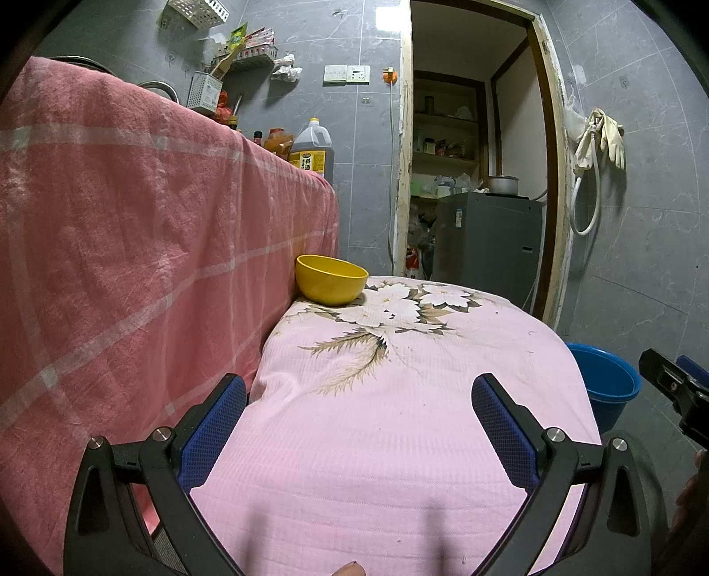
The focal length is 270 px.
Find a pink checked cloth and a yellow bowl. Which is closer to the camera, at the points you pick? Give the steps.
Pink checked cloth: pixel (133, 222), depth ≈ 11.5 cm
Yellow bowl: pixel (331, 280), depth ≈ 45.3 cm
Depths: 11.5 < 45.3
Closer: pink checked cloth
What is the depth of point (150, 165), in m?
0.116
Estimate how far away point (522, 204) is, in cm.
120.3
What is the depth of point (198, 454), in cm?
6.5
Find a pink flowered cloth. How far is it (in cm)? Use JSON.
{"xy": [399, 399], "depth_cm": 24.6}
